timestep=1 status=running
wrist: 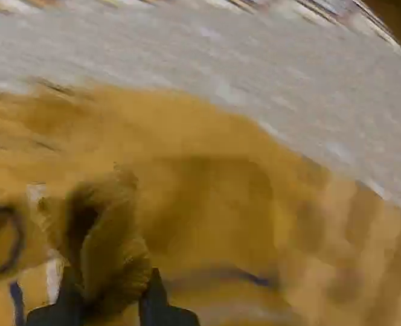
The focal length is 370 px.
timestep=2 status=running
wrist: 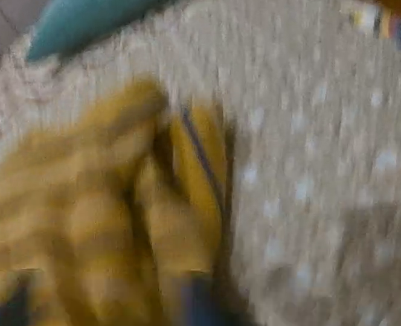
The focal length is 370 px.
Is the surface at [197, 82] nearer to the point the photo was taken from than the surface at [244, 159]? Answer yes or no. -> No
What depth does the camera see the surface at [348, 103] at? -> 294 mm
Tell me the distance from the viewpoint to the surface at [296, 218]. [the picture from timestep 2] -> 242 mm
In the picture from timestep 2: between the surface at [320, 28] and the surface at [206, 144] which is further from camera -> The surface at [320, 28]
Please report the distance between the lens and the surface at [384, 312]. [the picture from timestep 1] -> 194 mm
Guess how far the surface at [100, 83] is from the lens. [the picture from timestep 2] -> 561 mm
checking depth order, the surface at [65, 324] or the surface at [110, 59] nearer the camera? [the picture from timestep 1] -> The surface at [65, 324]
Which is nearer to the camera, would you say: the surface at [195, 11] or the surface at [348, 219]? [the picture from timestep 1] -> The surface at [348, 219]
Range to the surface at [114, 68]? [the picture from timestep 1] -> 315 mm
